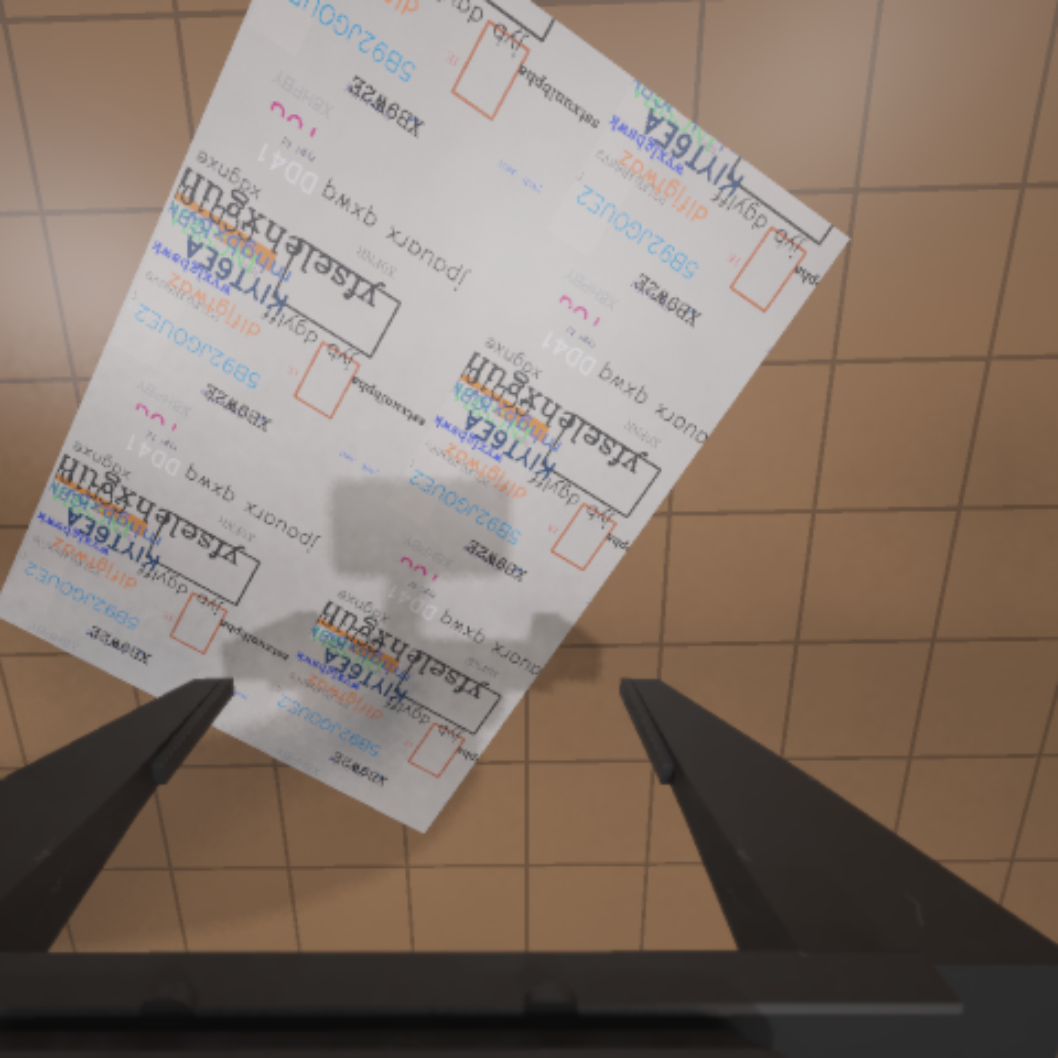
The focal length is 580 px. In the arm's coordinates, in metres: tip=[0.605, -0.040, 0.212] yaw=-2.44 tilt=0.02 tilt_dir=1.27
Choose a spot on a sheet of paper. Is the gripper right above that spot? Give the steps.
Sheet of paper: at (404, 382)
Spot straight below the gripper: (453, 540)
Offset right in the image ≈ -0.018 m
Offset up in the image ≈ 0.061 m
Image right, in the arm's axes = (cos(yaw), sin(yaw)) = (cos(-2.44), sin(-2.44)) = (-0.764, -0.645)
Image up, in the arm's axes = (-sin(yaw), cos(yaw)) = (0.645, -0.764)
Move = offset right × image right + offset up × image up = -0.018 × (-0.764, -0.645) + 0.061 × (0.645, -0.764) = (0.053, -0.035) m
Target = tip + move = (0.605, -0.040) + (0.053, -0.035) = (0.658, -0.075) m
Distance to move = √(0.053² + (-0.035)²) = 0.064 m
Lined up (within 0.02 m)? 0.064 ≥ 0.02, so no
